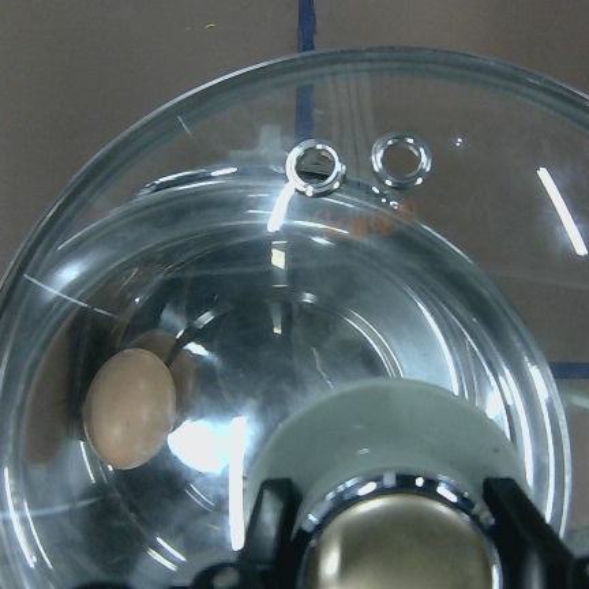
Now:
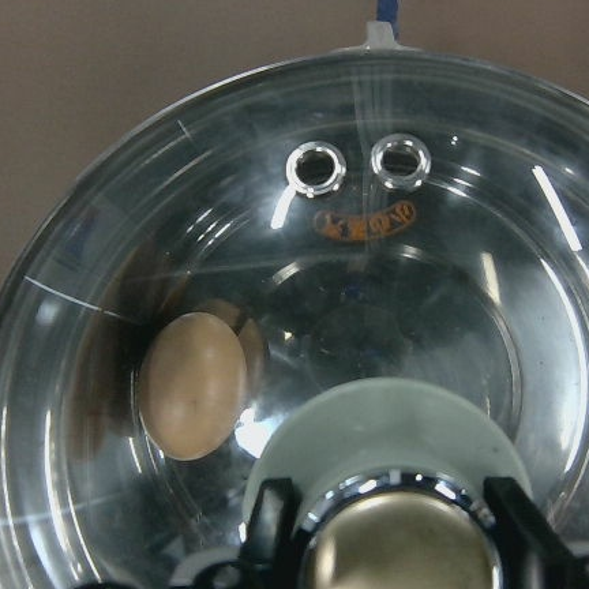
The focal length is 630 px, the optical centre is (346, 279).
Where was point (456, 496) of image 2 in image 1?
moved
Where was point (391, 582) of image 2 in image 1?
moved
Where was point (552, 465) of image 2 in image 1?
hidden
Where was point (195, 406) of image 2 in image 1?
[130, 425]
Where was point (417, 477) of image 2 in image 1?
moved
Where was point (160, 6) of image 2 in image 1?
[107, 72]
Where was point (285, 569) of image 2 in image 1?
on the gripper
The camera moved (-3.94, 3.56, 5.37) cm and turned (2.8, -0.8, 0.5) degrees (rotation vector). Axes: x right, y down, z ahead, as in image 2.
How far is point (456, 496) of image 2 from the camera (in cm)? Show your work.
Match in image 1: it moved, so can't triangulate
Estimated depth ≈ 13.1 cm
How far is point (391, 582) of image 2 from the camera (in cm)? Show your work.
Match in image 1: it moved, so can't triangulate
Estimated depth ≈ 12.5 cm
